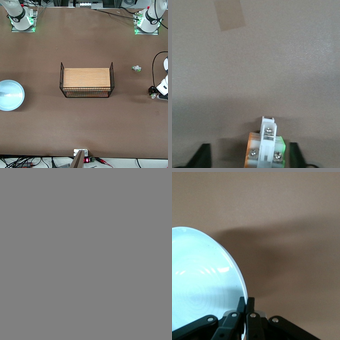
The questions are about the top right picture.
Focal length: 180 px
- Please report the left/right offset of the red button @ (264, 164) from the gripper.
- For the red button @ (264, 164): 1.3 centimetres to the right.
